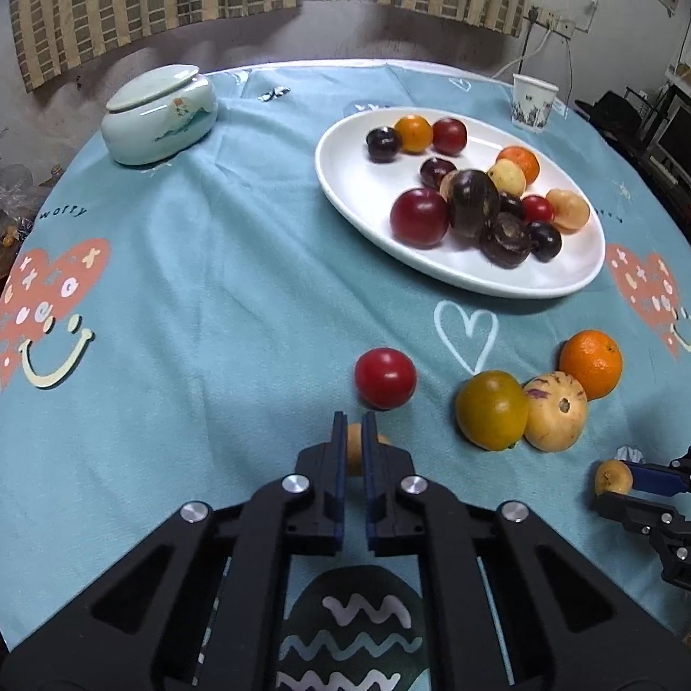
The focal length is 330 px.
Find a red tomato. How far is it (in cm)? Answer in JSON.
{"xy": [385, 378], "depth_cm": 15.2}
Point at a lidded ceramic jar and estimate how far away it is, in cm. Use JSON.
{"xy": [159, 119], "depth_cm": 21.6}
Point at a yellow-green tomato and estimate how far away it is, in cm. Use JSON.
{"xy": [491, 409], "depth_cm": 14.1}
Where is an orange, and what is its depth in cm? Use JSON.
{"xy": [590, 363], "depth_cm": 15.6}
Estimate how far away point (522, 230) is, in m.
0.201
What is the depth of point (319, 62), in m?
0.410
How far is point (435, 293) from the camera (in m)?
0.197
